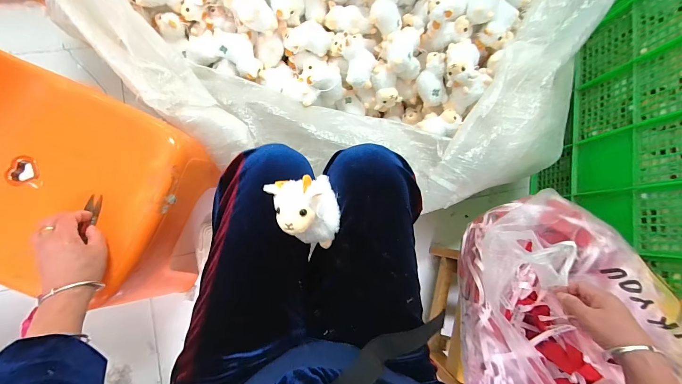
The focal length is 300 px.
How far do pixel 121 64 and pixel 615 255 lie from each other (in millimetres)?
955

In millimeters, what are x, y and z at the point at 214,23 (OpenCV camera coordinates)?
(-314, -420, 740)

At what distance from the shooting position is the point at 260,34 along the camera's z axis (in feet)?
2.390

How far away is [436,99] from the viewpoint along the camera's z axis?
0.737m

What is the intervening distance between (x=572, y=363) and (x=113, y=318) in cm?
97.2

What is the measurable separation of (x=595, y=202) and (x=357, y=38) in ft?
2.320

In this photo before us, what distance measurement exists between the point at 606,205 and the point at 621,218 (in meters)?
0.044

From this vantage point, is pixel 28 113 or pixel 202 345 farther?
pixel 28 113

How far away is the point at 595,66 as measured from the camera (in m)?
0.775

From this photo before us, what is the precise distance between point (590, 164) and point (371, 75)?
1.952 ft

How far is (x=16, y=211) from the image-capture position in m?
0.491

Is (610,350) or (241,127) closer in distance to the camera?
(610,350)

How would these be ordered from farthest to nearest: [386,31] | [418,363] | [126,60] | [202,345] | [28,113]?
[386,31] → [126,60] → [28,113] → [418,363] → [202,345]

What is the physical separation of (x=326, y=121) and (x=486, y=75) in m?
0.388

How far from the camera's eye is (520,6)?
29.27 inches

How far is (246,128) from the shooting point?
0.617 metres

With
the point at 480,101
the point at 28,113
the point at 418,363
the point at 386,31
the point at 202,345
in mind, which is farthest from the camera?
the point at 386,31

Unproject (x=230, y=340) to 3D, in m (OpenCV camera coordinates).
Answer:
(-0.131, 0.176, 0.353)

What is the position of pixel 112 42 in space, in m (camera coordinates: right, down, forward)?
(-0.424, -0.277, 0.550)

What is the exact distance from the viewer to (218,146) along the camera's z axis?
0.587m

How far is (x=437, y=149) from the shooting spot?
2.223ft

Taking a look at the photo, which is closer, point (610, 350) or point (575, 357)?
point (610, 350)

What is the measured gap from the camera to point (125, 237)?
0.468 metres
